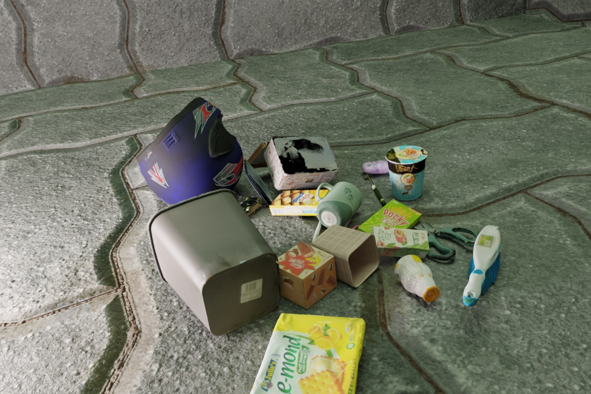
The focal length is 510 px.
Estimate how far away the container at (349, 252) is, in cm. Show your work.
Edge pixels: (328, 228), (366, 279)
Real span ≈ 13.5 cm
Span in the image = sqrt((366 - 328)^2 + (279 - 228)^2) = 64 px
Distance = focal length * real span / span in the image = 510 * 13.5 / 64 = 107.6 cm
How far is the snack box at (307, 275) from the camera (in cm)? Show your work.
Edge pixels: (306, 243), (306, 309)
Real span ≈ 13.4 cm
Span in the image = 309 - 243 = 66 px
Distance = focal length * real span / span in the image = 510 * 13.4 / 66 = 103.5 cm
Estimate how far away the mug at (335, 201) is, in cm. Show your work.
Edge pixels: (315, 198), (362, 198)
Real span ≈ 11.4 cm
Span in the image = 362 - 315 = 47 px
Distance = focal length * real span / span in the image = 510 * 11.4 / 47 = 123.7 cm
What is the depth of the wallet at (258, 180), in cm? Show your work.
Edge pixels: (244, 162), (272, 202)
Real span ≈ 13.1 cm
Span in the image = sqrt((272 - 244)^2 + (202 - 162)^2) = 49 px
Distance = focal length * real span / span in the image = 510 * 13.1 / 49 = 136.3 cm
